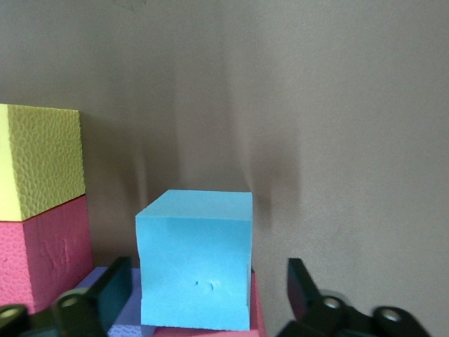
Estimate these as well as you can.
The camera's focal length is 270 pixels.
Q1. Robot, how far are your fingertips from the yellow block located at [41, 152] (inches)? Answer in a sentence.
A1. Distance from the claw tips to the yellow block located at [41, 152] is estimated at 4.7 inches.

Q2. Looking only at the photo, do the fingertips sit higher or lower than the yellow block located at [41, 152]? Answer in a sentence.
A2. The fingertips are lower in the photo.

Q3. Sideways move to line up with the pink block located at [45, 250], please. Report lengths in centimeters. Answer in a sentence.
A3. The off-center distance of the pink block located at [45, 250] from the gripper centerline is 9.4 centimeters to the left.

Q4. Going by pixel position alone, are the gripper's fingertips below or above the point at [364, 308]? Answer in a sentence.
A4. The gripper's fingertips appear above the point at [364, 308] in the frame.

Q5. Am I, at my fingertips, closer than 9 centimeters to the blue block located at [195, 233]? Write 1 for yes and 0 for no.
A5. 1

